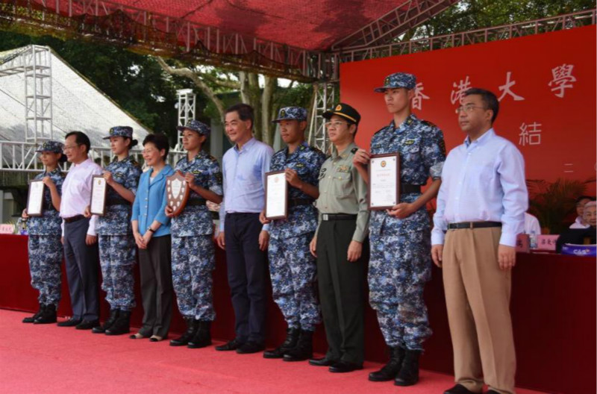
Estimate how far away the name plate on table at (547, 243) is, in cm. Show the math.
Opposite edges: (536, 242), (556, 242)
Actual span ≈ 15.3 cm
Span in pixels = 556 − 536 = 20 px
Focal length ≈ 780 px
Depth = focal length × actual span ÷ span in pixels = 780 × 15.3 ÷ 20 = 596.7 cm
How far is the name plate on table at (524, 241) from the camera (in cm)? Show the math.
Opposite edges: (523, 233), (523, 252)
Actual span ≈ 9.1 cm
Span in pixels = 252 − 233 = 19 px
Depth = focal length × actual span ÷ span in pixels = 780 × 9.1 ÷ 19 = 373.6 cm
